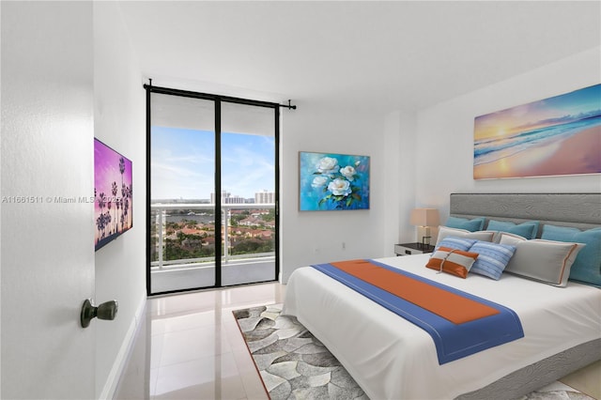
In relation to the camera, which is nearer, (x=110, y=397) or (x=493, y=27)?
(x=110, y=397)

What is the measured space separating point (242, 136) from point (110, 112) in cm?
224

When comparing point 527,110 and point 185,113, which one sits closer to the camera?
point 527,110

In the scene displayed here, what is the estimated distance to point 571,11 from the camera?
222cm

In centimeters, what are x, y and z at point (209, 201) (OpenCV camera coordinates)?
(-125, 2, 401)

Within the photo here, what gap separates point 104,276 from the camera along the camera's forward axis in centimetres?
181

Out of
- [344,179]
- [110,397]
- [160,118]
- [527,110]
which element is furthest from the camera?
[344,179]

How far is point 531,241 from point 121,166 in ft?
11.5

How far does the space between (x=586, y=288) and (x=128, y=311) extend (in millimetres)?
3753

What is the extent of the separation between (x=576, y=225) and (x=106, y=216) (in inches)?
151

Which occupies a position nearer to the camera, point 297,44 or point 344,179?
point 297,44

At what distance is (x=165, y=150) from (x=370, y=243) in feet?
11.3

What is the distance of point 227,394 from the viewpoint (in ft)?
6.27

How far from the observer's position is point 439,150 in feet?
14.0

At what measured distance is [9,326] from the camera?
422 mm

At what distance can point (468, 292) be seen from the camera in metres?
2.21

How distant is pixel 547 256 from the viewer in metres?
2.42

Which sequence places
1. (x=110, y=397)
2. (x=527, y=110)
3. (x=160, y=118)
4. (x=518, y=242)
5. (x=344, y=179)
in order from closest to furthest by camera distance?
(x=110, y=397), (x=518, y=242), (x=527, y=110), (x=160, y=118), (x=344, y=179)

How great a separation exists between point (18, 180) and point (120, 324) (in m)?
2.18

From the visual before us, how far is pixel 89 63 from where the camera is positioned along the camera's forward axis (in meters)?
0.86

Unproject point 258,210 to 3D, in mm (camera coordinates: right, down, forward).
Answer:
(-630, 163, 4367)

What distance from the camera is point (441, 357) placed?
5.12 feet

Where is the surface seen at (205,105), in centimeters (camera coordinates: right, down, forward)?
(-130, -128, 395)
